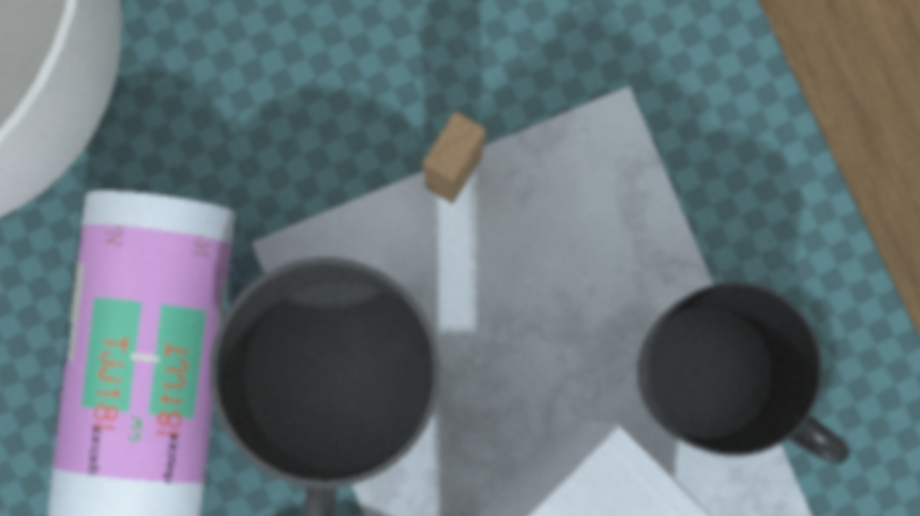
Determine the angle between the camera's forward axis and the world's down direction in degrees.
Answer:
6
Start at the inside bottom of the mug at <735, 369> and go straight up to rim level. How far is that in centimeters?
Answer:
7.6
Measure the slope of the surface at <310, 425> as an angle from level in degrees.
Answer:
0
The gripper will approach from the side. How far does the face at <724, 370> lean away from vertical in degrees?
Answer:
90
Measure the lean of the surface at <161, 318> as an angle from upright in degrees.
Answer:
68
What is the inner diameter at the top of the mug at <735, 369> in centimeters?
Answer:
7.4
